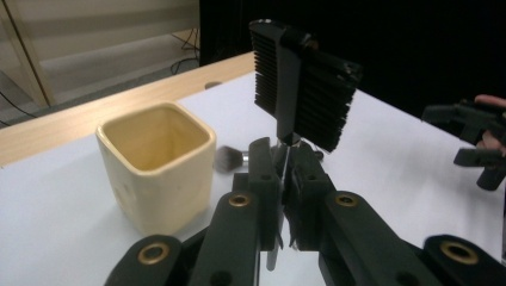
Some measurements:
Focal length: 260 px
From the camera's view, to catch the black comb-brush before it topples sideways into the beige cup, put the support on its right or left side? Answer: Left
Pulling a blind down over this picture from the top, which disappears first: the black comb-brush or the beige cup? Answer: The black comb-brush
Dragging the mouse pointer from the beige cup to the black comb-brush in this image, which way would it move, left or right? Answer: Right
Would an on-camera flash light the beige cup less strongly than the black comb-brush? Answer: Yes
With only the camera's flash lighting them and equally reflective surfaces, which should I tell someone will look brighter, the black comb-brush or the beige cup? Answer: The black comb-brush
